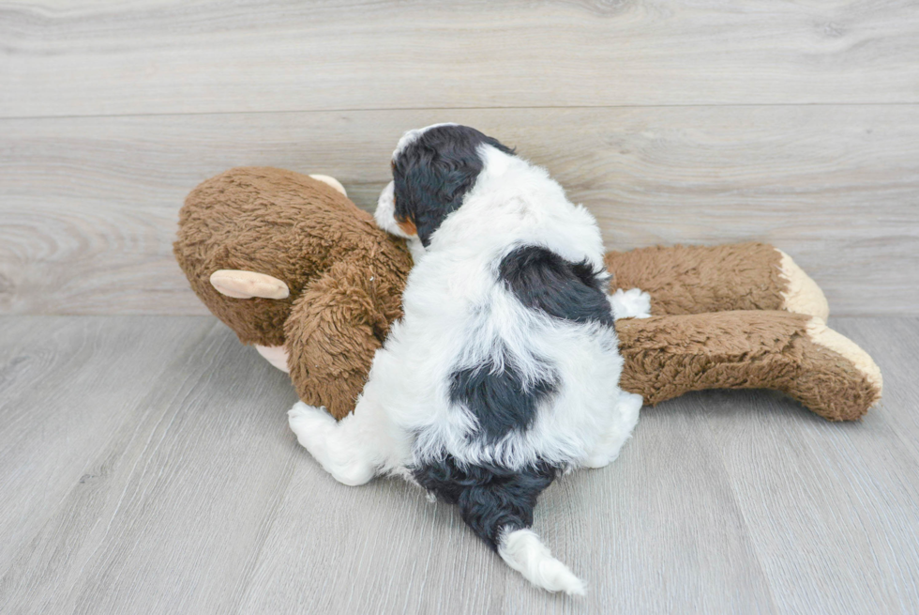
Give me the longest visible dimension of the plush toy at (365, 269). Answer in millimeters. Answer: 531 millimeters
